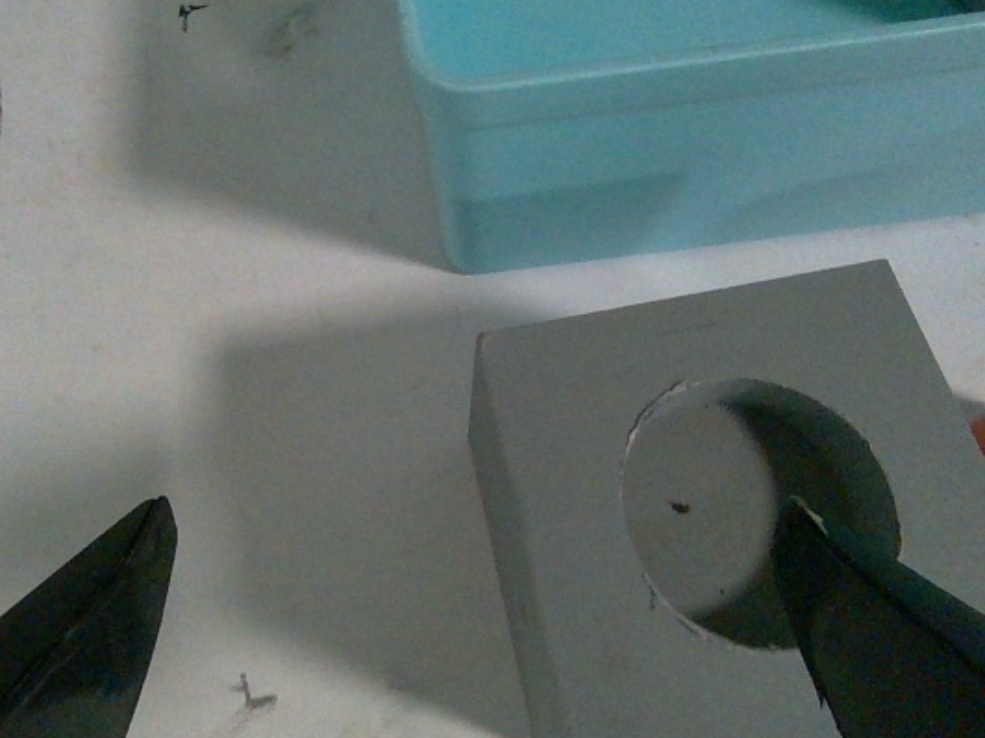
(1) Could you work out the full three-part move from my fingertips to the box at (691, 154)?
1) right: 66 millimeters; up: 20 millimeters; forward: 107 millimeters
2) left: 66 millimeters; up: 20 millimeters; forward: 107 millimeters
Solution: 1) right: 66 millimeters; up: 20 millimeters; forward: 107 millimeters
(2) If the gripper were to line up with the cube at (580, 415), would it shift left or right?
1) left
2) right
Solution: 2) right
(3) From the fingertips, how far forward (along the gripper axis) is the cube at (580, 415)?
1) 41 millimeters
2) 69 millimeters
Solution: 1) 41 millimeters
